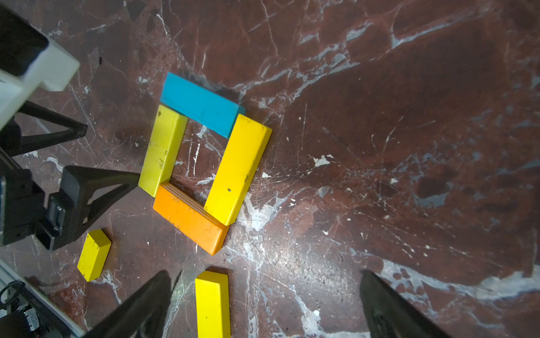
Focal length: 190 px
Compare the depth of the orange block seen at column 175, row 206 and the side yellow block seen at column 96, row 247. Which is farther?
the side yellow block
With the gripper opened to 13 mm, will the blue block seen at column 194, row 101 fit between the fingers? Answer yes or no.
no
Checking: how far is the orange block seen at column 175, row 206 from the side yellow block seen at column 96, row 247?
roughly 150 mm
